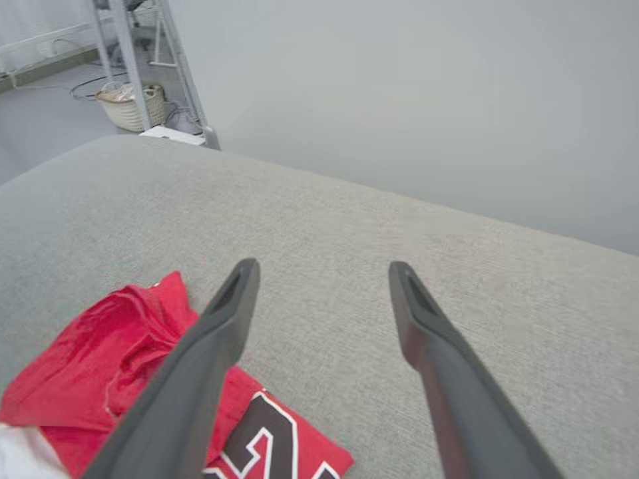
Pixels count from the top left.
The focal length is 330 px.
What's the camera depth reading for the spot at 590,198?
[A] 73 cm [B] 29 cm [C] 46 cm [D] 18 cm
[C]
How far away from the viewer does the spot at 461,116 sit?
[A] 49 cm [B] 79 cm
[A]
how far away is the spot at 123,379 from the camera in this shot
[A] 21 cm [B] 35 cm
[A]
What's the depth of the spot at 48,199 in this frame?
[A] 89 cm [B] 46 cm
[B]
